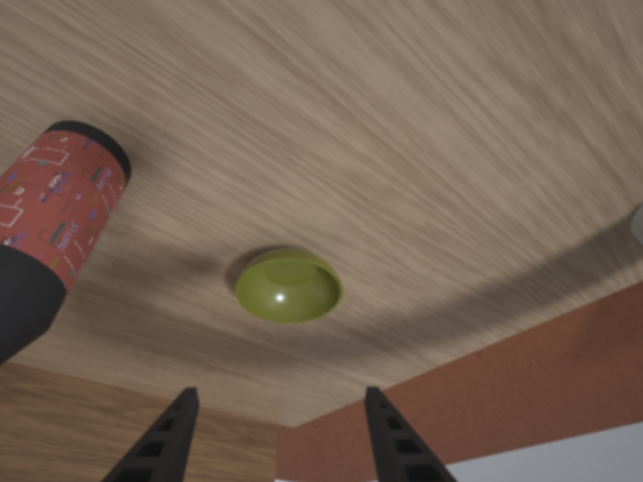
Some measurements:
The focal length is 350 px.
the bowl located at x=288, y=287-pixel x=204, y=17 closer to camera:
Pixel x=204, y=17
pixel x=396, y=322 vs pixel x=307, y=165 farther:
Pixel x=396, y=322
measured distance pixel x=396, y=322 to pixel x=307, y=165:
257mm
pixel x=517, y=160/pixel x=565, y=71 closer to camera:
Pixel x=565, y=71
